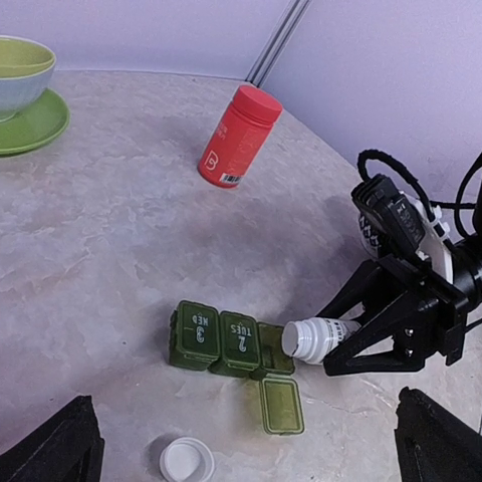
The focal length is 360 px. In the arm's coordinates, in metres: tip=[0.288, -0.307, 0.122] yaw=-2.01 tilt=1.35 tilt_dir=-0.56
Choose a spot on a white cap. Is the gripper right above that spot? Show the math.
White cap: at (187, 461)
Spot straight below the gripper: (153, 477)
Offset right in the picture ≈ 0.019 m
Offset up in the picture ≈ 0.012 m
Picture right, in the arm's axes = (cos(yaw), sin(yaw)) = (cos(-2.01), sin(-2.01)) = (-0.425, -0.905)
Picture up, in the arm's axes = (-sin(yaw), cos(yaw)) = (0.905, -0.425)
Move = offset right × picture right + offset up × picture up = 0.019 × (-0.425, -0.905) + 0.012 × (0.905, -0.425) = (0.003, -0.022) m
New position = tip + move = (0.288, -0.307) + (0.003, -0.022) = (0.291, -0.329) m
Distance to move = √(0.003² + (-0.022)²) = 0.022 m
Lined up (within 0.02 m)? 0.022 ≥ 0.02, so no
